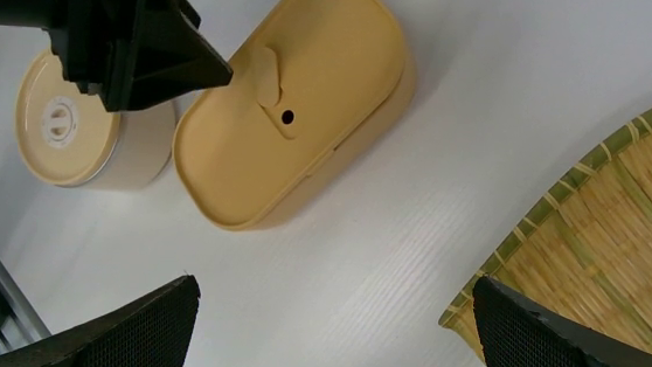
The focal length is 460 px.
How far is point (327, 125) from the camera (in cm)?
29.9
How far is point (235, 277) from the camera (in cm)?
38.0
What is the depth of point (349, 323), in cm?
34.2
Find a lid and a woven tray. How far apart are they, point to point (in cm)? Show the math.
Lid: pixel (325, 59), depth ≈ 29.8 cm
Woven tray: pixel (616, 249), depth ≈ 27.0 cm
Gap in the image plane ≈ 21.3 cm
Depth gap = 29.8 − 27.0 = 2.8 cm
Total distance = √(gap in the image plane² + depth gap²) = √(21.3² + 2.8²) = 21.5 cm
